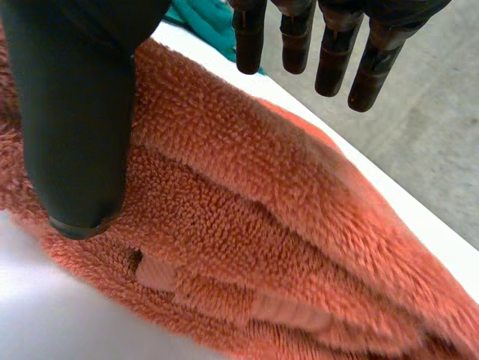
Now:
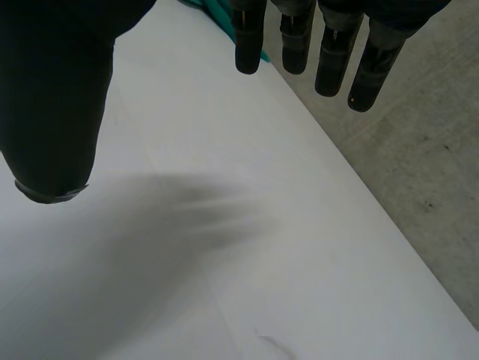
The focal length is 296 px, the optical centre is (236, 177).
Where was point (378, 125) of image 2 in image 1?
[407, 118]
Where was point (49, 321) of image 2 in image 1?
out of view
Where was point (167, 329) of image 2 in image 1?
out of view
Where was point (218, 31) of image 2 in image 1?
[203, 44]
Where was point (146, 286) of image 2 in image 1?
out of view
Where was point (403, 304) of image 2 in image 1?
out of view
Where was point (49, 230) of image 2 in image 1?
out of view
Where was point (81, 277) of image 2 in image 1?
out of view
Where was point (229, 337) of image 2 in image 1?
out of view
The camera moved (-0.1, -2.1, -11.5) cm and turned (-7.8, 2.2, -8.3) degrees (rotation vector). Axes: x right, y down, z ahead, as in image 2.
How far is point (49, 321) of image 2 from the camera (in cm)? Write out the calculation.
Match in image 1: out of view, so can't triangulate
Depth: about 14.4 cm
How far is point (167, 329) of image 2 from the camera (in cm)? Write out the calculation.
Match in image 1: out of view, so can't triangulate
Depth: about 17.8 cm
